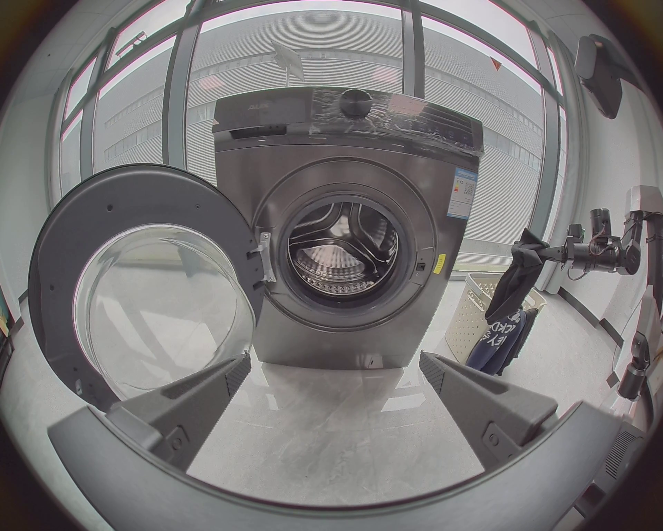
**Between the spot at pixel (200, 247) and the spot at pixel (464, 212), which is further from where the shot was taken? Tell me briefly.**
Looks like the spot at pixel (464, 212).

**The spot at pixel (353, 274): more than 100 cm from the lens or not?**
Nope.

**How far back from the lens is the spot at pixel (311, 416)? Tell me briefly.**
Approximately 47.2 cm.

**Is the gap between the camera and the spot at pixel (250, 310) smaller than 10 cm?**
Nope.

**i need the depth for the spot at pixel (429, 299)
Tell me briefly.**
The depth is 46.2 cm.

**How distant is the spot at pixel (429, 299) from the spot at pixel (353, 274)? Tell me briefly.**
I'd say 35.2 cm.

